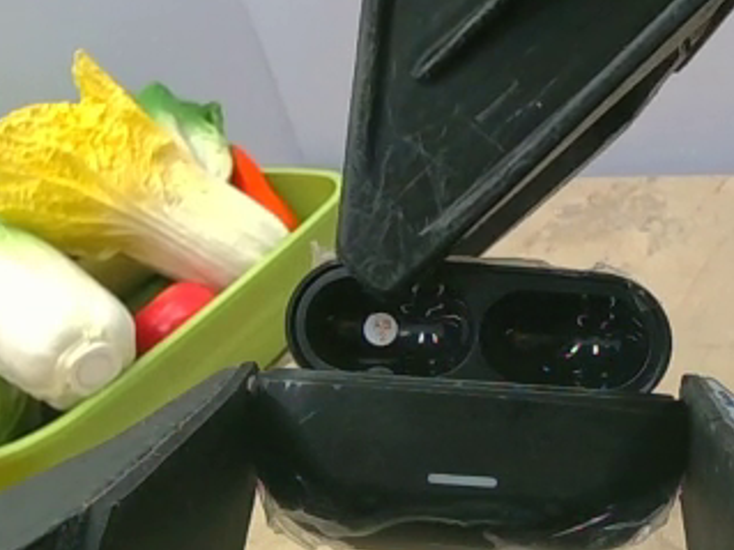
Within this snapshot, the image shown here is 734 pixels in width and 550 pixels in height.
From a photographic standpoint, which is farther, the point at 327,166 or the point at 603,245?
the point at 327,166

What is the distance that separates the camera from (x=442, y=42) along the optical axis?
143 millimetres

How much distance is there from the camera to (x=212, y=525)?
0.127 m

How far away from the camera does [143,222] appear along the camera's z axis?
2.022 ft

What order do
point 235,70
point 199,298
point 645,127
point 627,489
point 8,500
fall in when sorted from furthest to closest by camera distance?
point 235,70, point 645,127, point 199,298, point 627,489, point 8,500

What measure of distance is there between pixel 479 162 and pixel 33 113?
51.6cm

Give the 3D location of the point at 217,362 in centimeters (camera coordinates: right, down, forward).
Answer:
(-9.3, 5.6, 59.7)

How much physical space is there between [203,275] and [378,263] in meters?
0.503

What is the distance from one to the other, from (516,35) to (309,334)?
0.196 ft

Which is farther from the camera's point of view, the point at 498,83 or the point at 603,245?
the point at 603,245

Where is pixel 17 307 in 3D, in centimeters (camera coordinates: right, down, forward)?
(-18.9, 1.7, 52.9)

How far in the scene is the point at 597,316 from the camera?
14.9 cm

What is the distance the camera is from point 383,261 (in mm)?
142

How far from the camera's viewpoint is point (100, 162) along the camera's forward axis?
59.8 cm

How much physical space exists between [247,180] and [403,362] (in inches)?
23.89

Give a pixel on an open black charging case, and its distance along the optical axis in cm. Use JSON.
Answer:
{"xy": [459, 477], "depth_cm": 12.8}

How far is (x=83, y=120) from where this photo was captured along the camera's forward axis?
0.602 metres

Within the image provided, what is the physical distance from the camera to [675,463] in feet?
0.412
